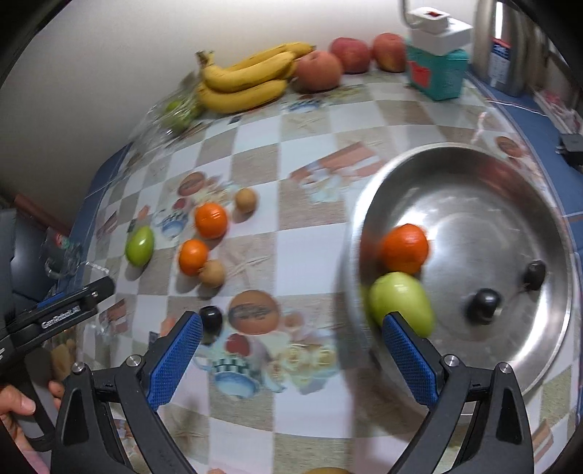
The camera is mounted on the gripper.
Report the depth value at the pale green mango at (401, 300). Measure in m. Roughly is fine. 0.12
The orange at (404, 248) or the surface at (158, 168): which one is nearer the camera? orange at (404, 248)
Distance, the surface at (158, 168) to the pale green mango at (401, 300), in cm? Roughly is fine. 41
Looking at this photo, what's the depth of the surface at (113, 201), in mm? 352
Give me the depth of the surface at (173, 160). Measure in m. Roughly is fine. 0.32
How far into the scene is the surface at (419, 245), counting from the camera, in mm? 132
